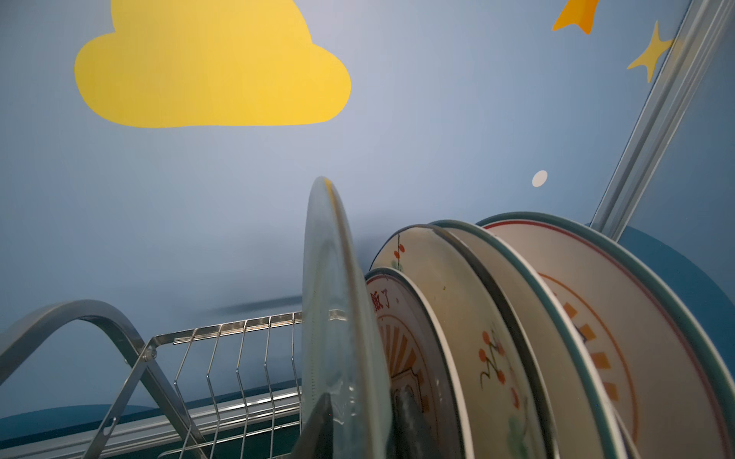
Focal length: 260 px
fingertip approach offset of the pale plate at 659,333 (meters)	0.009
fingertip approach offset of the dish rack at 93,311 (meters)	0.080
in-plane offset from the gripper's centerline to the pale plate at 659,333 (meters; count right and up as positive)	0.110, 0.019
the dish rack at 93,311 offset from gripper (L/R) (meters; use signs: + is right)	-0.189
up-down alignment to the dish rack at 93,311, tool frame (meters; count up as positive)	-0.029
